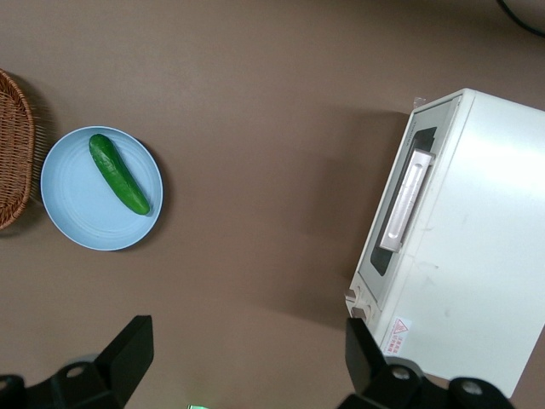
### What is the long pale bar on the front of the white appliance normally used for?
It is a handle, used to pull the appliance's door open.

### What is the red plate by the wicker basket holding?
The plate is light blue, not red; it holds a cucumber.

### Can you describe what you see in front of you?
You are looking down at a brown surface with a cucumber on a round plate, next to part of a woven basket. On the right is a white box-shaped appliance with a handle on its front. Your black gripper fingers reach in from the bottom edge.

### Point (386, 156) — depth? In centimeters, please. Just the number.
59.7

